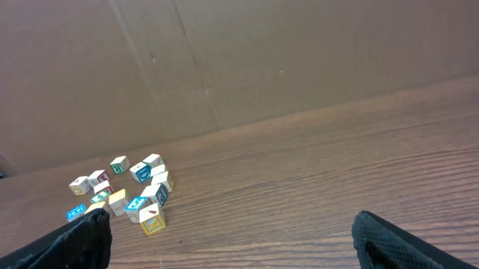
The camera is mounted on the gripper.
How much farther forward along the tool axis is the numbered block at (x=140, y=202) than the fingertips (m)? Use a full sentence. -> Only counting the approach direction, the numbered block at (x=140, y=202) is forward of the fingertip plane by 0.247 m.
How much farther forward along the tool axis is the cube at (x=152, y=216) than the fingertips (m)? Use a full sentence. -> Only counting the approach direction, the cube at (x=152, y=216) is forward of the fingertip plane by 0.207 m.
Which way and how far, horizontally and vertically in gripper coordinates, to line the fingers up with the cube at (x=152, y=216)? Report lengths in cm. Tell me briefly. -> You'd move 12.9 cm left and 19.4 cm down.
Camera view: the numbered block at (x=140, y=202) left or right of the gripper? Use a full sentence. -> Measured against the claw, the numbered block at (x=140, y=202) lies left.
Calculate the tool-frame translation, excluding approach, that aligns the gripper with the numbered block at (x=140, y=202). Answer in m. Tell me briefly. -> You'd move 0.164 m left and 0.201 m down.
